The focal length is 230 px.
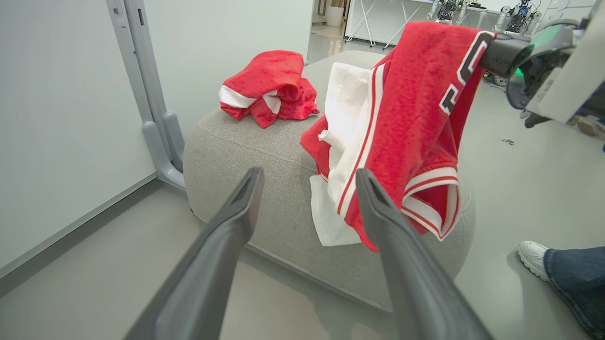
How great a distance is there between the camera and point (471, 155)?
1.12 metres

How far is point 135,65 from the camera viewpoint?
54.2 centimetres

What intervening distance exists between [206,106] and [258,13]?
418mm

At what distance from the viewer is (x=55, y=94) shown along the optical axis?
0.42 meters

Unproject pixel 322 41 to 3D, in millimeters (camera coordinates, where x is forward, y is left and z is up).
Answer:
(3681, -319, 1943)

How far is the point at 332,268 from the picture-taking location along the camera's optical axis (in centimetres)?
40.2

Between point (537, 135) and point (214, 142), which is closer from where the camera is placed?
point (214, 142)

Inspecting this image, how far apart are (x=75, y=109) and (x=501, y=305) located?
41.93 inches

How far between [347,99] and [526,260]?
2.571 ft

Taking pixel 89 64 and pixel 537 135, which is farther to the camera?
pixel 537 135

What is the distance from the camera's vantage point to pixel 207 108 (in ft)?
2.61

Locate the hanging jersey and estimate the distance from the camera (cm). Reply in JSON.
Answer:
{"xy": [407, 108], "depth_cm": 19.9}

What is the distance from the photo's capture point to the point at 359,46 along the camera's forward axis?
3574mm

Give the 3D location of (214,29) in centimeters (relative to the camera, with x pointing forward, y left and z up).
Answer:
(71.3, 27.8, 41.7)

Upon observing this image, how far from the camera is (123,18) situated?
48.5 cm

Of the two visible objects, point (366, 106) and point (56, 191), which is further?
point (56, 191)

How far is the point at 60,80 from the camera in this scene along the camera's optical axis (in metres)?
0.42

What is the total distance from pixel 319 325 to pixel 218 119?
1.543ft
